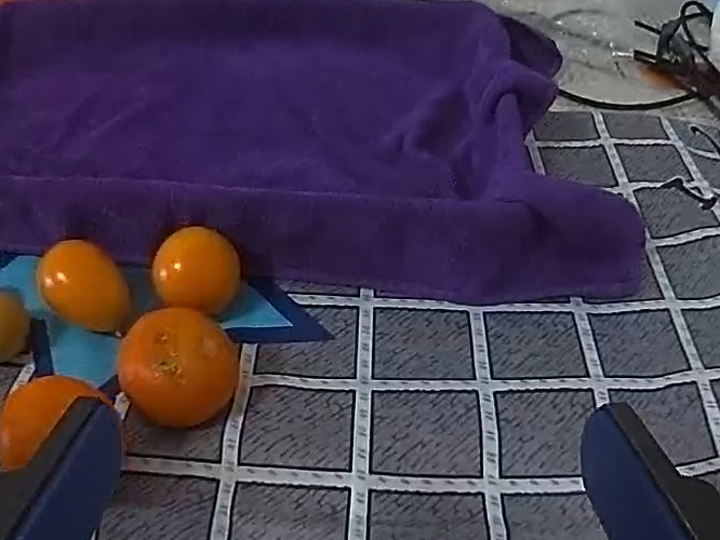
<question>Judging by the image, how wide do you think the big orange at pixel (176, 354) is? Tell me briefly.</question>
<answer>Looks like 40mm.</answer>
